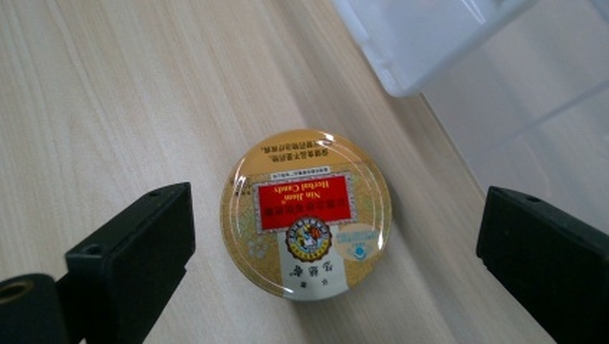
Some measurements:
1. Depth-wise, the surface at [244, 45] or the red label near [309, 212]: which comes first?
The red label near [309, 212].
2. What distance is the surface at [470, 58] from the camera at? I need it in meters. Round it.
0.16 m.
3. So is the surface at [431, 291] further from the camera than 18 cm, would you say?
Nope.
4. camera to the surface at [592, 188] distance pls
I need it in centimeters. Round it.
15 cm.
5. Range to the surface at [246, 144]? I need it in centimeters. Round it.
16 cm.
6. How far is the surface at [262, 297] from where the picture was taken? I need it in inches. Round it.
6 in.
